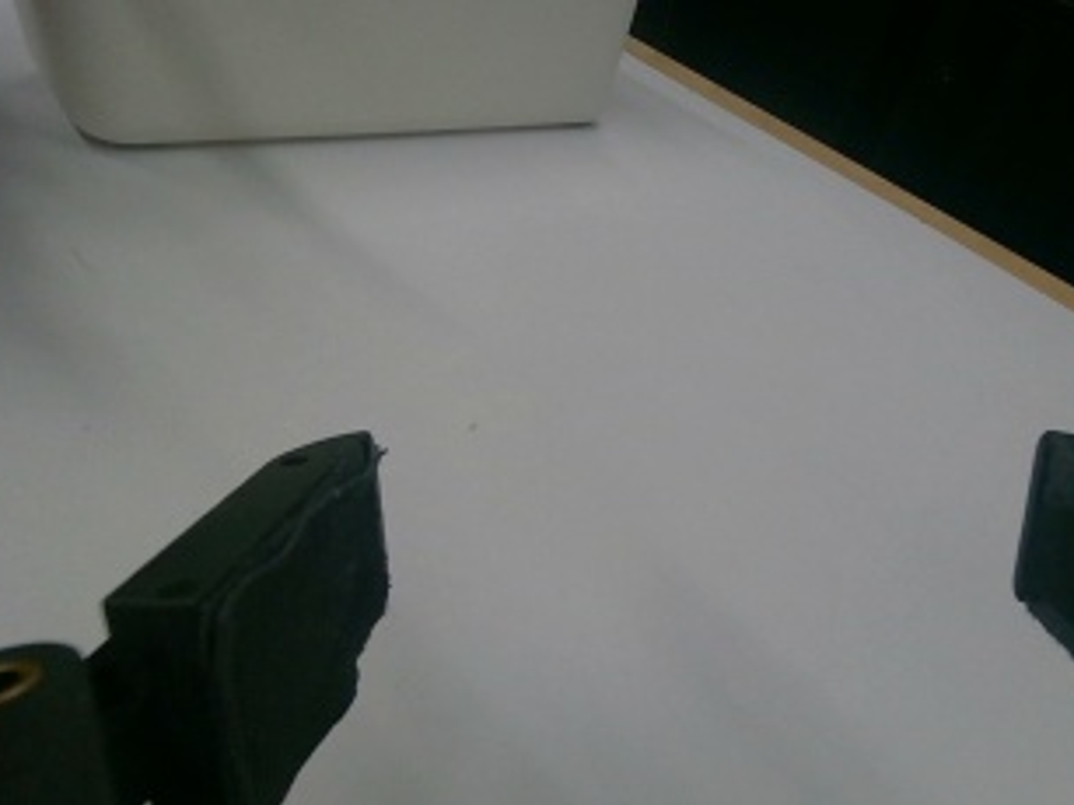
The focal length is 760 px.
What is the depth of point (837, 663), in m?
0.20
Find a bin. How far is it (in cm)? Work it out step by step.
Location: (327, 71)
Edges: (47, 73), (613, 73)
Size in the image = 613 − 47 = 566 px
Real size ≈ 25.8 cm
Depth = focal length × real size ÷ size in the image = 760 × 25.8 ÷ 566 = 34.6 cm
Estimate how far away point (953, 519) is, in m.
0.26
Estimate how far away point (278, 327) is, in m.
0.24
